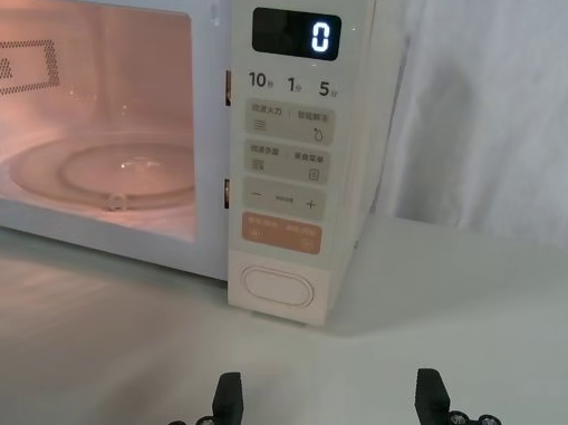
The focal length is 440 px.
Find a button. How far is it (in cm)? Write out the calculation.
Pixel: (281, 289)
Endpoints: (240, 277), (313, 295)
Apparent size = √((313 − 240)² + (295 − 277)²) = 75 px
Real size ≈ 5.8 cm
Depth = focal length × real size / apparent size = 440 × 5.8 / 75 = 34.0 cm
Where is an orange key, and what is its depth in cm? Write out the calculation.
Pixel: (284, 234)
Endpoints: (242, 224), (320, 241)
Apparent size = √((320 − 242)² + (241 − 224)²) = 80 px
Real size ≈ 5.8 cm
Depth = focal length × real size / apparent size = 440 × 5.8 / 80 = 31.9 cm
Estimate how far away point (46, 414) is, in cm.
26.8
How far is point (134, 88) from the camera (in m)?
0.63
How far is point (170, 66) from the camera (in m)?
0.61
